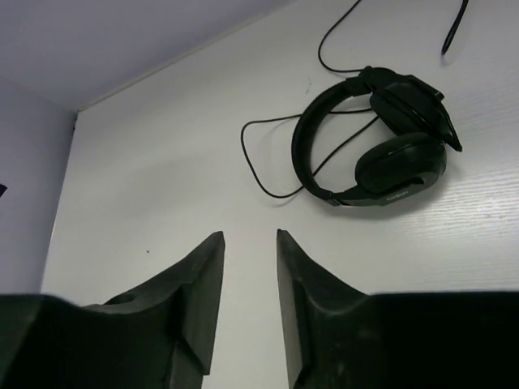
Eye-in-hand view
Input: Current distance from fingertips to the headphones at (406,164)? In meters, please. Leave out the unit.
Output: 0.212
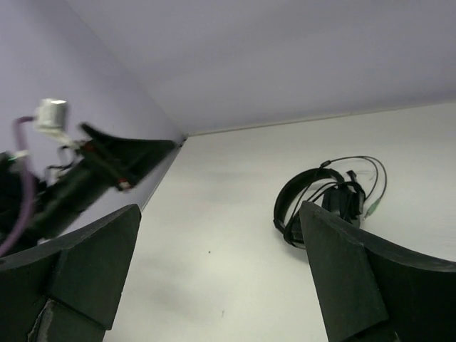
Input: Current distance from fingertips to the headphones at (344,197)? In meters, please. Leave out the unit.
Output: 0.372
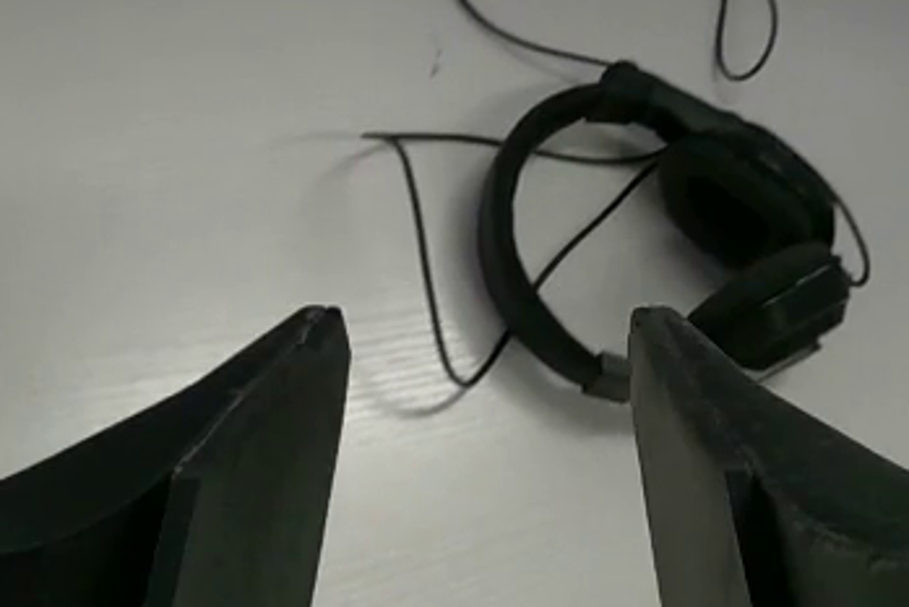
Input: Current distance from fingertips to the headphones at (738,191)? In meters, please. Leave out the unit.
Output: 0.356
